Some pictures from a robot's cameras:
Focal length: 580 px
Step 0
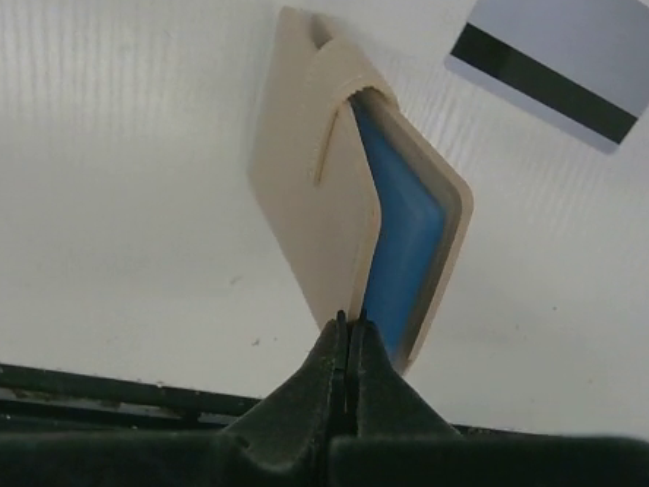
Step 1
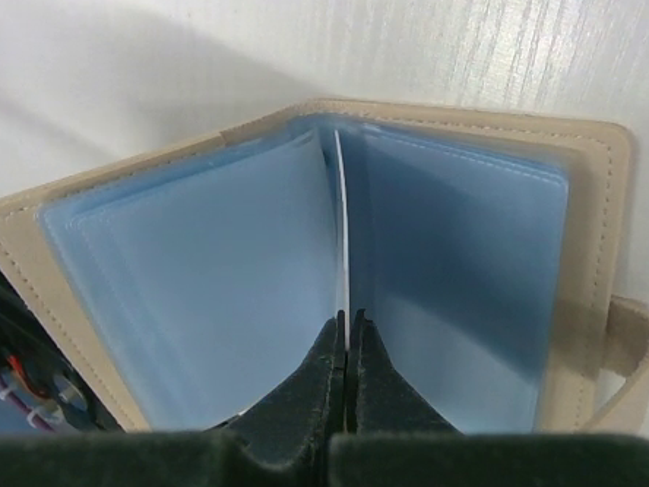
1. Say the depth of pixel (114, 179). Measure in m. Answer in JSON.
{"value_m": 0.142}
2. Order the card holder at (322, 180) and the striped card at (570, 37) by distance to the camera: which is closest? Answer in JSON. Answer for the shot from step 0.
{"value": "card holder"}
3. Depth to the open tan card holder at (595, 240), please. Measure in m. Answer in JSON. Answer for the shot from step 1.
{"value_m": 0.120}
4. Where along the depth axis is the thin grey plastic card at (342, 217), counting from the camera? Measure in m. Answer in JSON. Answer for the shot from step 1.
{"value_m": 0.156}
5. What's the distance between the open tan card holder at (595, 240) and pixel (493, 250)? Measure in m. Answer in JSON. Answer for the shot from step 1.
{"value_m": 0.023}
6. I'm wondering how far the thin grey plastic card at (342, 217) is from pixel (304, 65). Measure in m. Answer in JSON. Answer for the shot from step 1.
{"value_m": 0.040}
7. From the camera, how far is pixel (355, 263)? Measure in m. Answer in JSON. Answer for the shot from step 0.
{"value_m": 0.135}
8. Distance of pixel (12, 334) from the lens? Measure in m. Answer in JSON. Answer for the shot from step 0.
{"value_m": 0.269}
